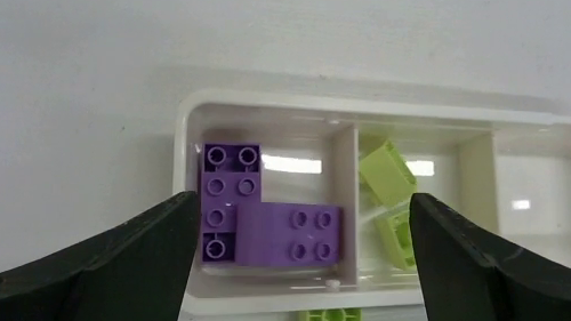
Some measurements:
Rotate this picture by 180°. Which side is the small lime yellow-green brick located at x=385, y=170 on relative to the purple two-by-four brick located at x=230, y=165, right or left?
=> left
A point one quarter of the way from the small lime yellow-green brick located at x=385, y=170 toward the purple two-by-four brick located at x=230, y=165 lies on which side of the small lime yellow-green brick located at x=385, y=170, left or right?
=> left
